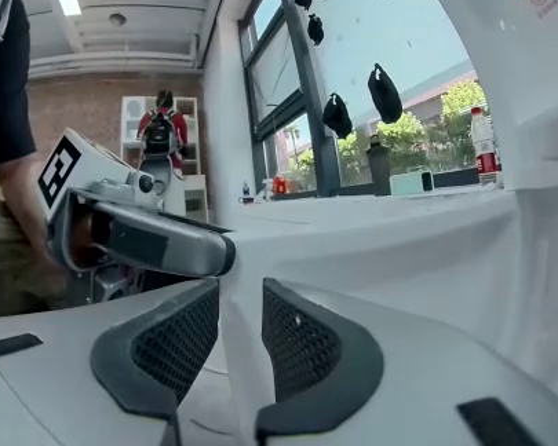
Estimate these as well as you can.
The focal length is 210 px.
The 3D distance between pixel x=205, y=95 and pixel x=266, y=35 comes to 1.4 m.
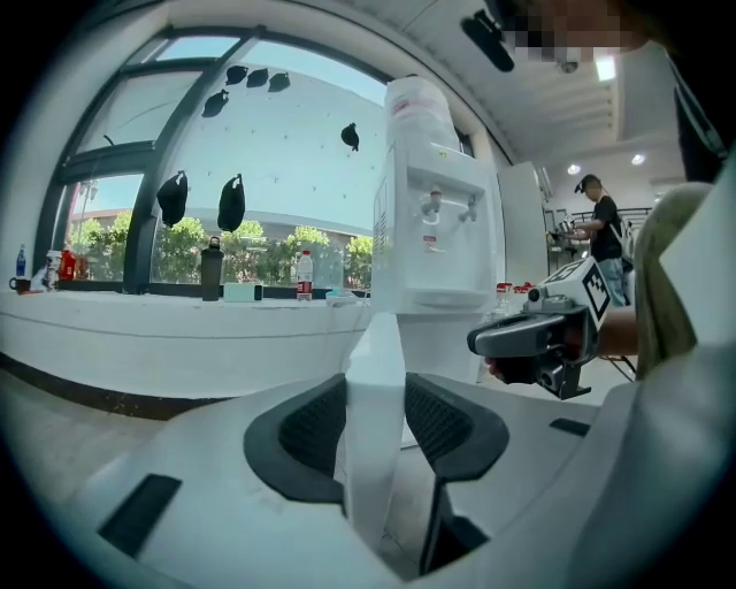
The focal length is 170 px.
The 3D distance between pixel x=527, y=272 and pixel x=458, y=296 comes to 1.6 m.
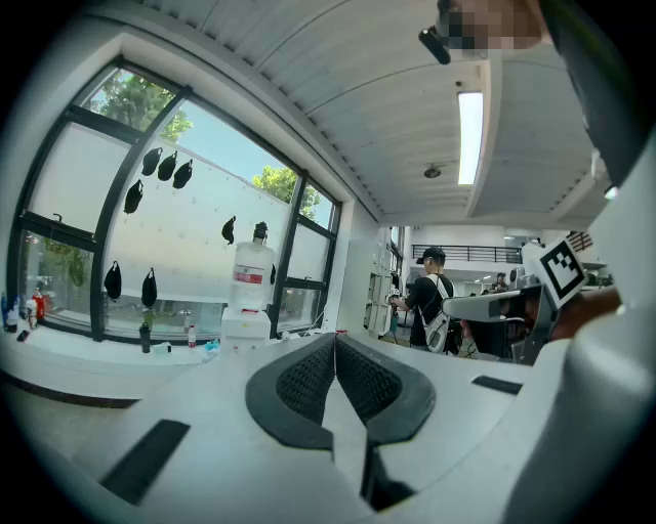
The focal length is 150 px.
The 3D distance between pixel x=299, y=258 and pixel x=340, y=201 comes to 1.4 m.
